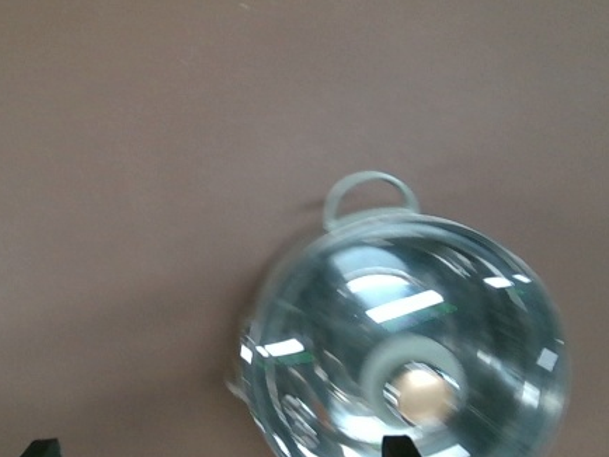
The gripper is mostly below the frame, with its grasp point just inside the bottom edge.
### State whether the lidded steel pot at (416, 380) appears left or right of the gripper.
Right.

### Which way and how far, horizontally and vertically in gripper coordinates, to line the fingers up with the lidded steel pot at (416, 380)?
Right 12.3 cm, then down 5.8 cm.

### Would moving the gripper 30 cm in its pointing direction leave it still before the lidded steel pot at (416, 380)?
No.

